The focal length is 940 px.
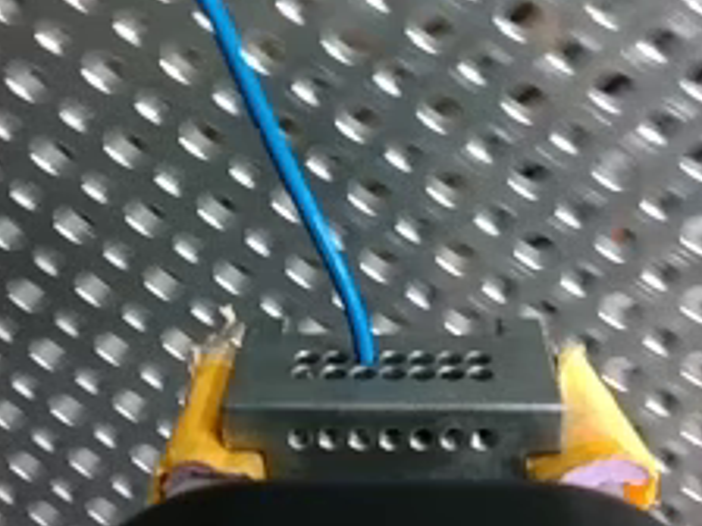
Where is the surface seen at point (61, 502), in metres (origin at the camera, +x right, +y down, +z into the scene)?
(-0.092, 0.076, 0.303)

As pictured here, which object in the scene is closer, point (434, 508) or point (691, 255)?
point (434, 508)

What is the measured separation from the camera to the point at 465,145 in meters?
0.23

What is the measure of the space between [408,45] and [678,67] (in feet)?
0.20

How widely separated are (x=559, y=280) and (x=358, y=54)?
0.08 meters

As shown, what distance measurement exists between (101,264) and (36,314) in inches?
1.09

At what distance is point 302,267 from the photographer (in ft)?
0.82

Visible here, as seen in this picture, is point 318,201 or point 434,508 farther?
point 318,201

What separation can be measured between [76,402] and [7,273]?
4.5cm

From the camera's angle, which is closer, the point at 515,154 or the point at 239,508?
the point at 239,508

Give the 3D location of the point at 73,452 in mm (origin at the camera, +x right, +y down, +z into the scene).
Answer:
(-85, 58, 292)

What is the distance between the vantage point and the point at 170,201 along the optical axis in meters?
0.25

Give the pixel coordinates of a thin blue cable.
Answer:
(252,86)

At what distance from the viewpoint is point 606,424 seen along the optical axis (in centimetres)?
11.8

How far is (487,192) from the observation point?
0.23 metres

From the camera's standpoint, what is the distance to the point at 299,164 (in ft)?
0.78

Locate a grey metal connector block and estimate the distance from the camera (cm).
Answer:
(399,427), 11.3 cm

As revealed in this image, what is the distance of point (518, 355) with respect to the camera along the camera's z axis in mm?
122

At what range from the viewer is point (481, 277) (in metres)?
0.24
